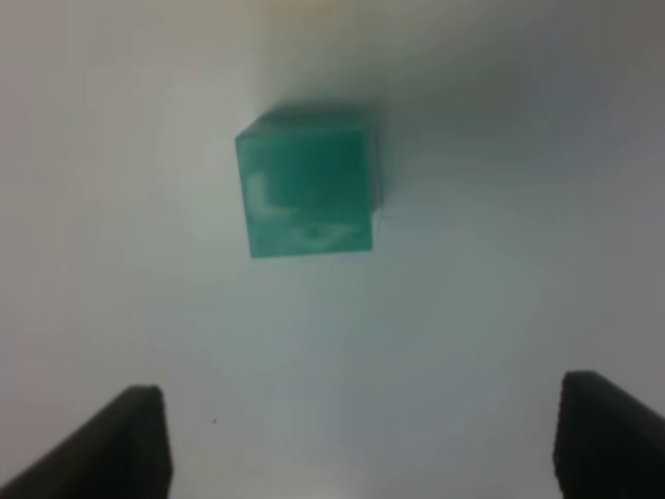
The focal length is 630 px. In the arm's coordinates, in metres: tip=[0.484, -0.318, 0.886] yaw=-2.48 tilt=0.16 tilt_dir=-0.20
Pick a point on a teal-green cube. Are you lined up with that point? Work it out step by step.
Teal-green cube: pixel (303, 160)
Going straight down, the gripper lands at: (365, 241)
Offset right in the picture: about -0.019 m
Offset up in the picture: about 0.035 m
Picture right, in the arm's axes = (cos(yaw), sin(yaw)) = (cos(-2.48), sin(-2.48)) = (-0.789, -0.614)
Picture up, in the arm's axes = (-sin(yaw), cos(yaw)) = (0.614, -0.789)
Move = offset right * picture right + offset up * picture up = -0.019 * (-0.789, -0.614) + 0.035 * (0.614, -0.789) = (0.036, -0.016) m
Goal = tip + move = (0.484, -0.318) + (0.036, -0.016) = (0.520, -0.334) m
Length of the move = sqrt(0.036^2 + (-0.016)^2) = 0.039 m
Lined up (within 0.02 m)? 0.039 >= 0.02, so no
